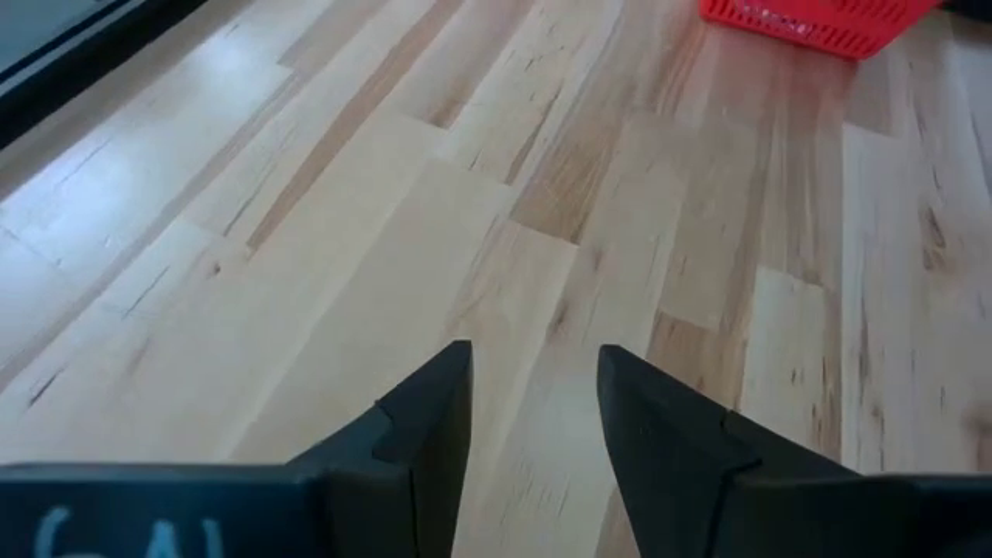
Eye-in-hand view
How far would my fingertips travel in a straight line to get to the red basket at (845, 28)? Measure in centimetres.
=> About 39 centimetres
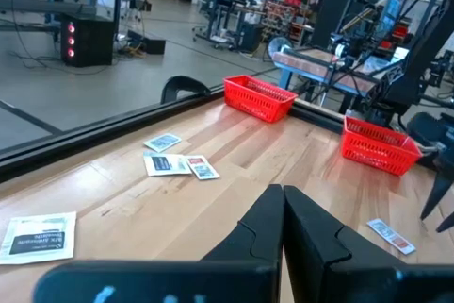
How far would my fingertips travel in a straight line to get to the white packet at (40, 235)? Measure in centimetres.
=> About 26 centimetres
